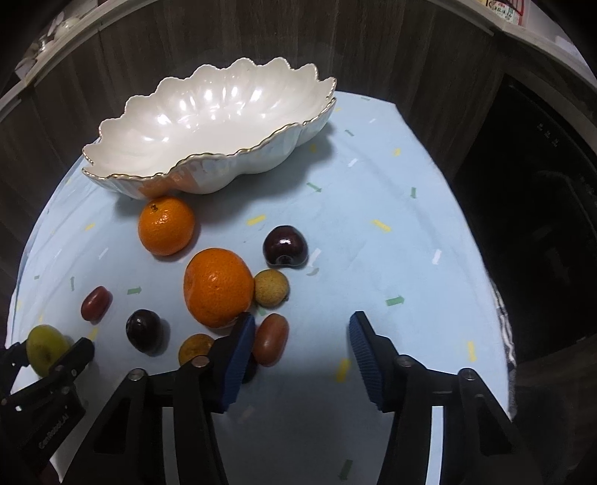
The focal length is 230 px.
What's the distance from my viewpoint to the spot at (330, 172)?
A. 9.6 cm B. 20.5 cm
B.
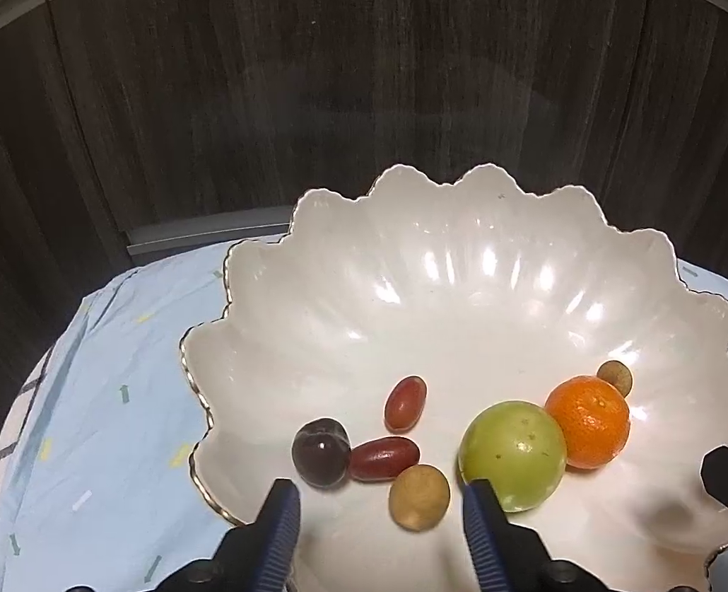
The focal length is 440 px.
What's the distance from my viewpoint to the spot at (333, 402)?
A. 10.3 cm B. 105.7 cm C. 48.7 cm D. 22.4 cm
D.
